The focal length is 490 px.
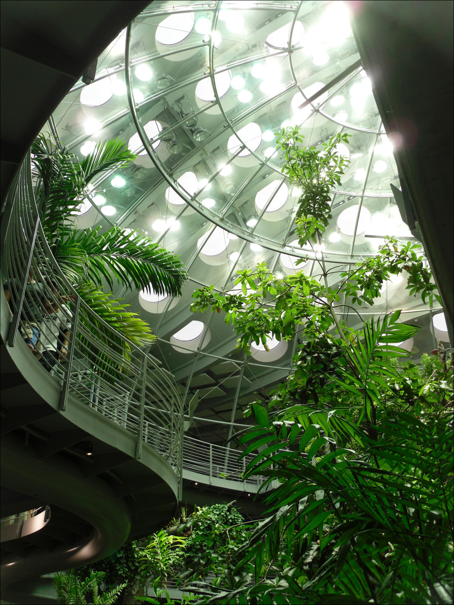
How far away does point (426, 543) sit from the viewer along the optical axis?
81.7 inches

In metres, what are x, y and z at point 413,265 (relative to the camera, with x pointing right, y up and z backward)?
(1.67, 0.33, -4.35)

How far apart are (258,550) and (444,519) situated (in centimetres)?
97

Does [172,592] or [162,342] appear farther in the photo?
[162,342]

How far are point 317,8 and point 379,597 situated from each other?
11.8m

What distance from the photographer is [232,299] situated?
5.28 m

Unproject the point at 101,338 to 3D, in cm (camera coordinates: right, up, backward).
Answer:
(-166, -48, -643)

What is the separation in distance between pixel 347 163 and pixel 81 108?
7.41 metres

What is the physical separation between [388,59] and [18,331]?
3684 millimetres

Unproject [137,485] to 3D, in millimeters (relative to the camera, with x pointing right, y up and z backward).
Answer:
(-1220, -2487, -6613)

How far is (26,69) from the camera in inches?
111

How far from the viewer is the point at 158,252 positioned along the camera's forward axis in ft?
25.8

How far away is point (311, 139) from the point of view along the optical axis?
1345cm

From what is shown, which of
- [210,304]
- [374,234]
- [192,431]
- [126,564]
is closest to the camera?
[210,304]

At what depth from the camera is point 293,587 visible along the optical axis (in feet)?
7.70

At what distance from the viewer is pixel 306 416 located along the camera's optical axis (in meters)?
2.87

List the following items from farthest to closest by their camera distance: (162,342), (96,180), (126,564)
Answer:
1. (162,342)
2. (96,180)
3. (126,564)

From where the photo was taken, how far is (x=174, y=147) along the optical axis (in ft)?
42.3

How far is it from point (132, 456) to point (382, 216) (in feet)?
40.6

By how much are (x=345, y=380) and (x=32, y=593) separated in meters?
10.5

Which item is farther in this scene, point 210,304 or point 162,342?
point 162,342

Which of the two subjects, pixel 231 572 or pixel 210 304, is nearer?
pixel 231 572

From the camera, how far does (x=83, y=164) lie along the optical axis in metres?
7.43
